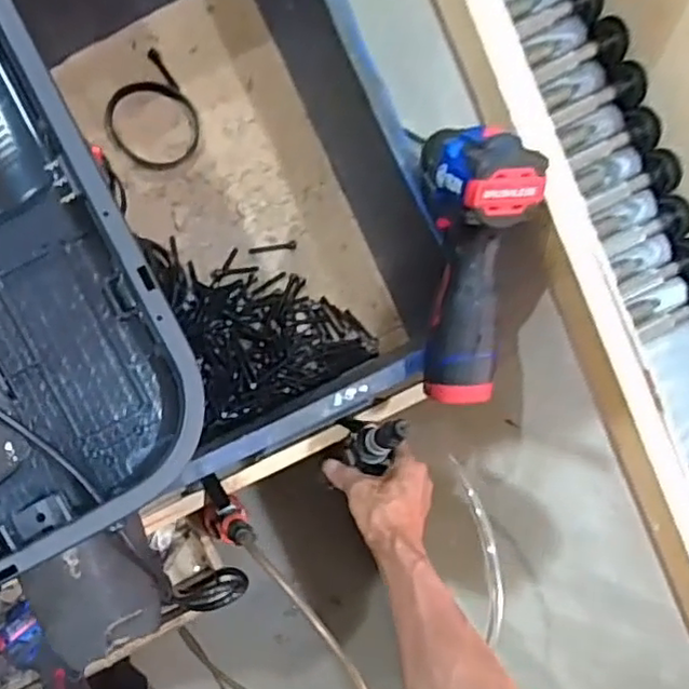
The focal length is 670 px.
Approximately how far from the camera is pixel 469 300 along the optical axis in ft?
1.95

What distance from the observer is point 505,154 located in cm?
55.6

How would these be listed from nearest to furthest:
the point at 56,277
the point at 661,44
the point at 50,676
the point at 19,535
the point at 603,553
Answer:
the point at 19,535, the point at 56,277, the point at 50,676, the point at 603,553, the point at 661,44

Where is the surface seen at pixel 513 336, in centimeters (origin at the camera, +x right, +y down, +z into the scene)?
(15.0, 0.4, 73.3)

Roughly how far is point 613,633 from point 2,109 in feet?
2.53

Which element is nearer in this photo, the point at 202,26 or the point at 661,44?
the point at 202,26

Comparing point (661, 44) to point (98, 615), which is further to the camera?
point (661, 44)

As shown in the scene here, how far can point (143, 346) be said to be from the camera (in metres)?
0.45

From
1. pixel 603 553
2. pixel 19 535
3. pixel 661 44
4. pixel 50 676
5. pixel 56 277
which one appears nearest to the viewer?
pixel 19 535

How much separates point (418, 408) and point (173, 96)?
0.47 m

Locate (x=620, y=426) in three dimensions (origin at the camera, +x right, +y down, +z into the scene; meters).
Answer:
(0.213, 0.077, 0.623)

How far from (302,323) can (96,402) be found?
1.231 feet

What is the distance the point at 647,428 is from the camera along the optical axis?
601 millimetres

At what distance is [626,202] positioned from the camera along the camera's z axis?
1.25m

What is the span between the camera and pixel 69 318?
42.9cm

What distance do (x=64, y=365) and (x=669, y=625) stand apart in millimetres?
601

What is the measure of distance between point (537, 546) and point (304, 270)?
0.43 m

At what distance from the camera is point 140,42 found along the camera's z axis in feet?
2.56

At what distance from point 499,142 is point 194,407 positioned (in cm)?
30.0

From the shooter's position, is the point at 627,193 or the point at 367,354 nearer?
the point at 367,354

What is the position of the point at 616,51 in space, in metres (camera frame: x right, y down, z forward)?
(0.367, -0.406, 1.249)

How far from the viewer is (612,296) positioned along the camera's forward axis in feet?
1.99

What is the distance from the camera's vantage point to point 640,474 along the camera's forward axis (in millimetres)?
624
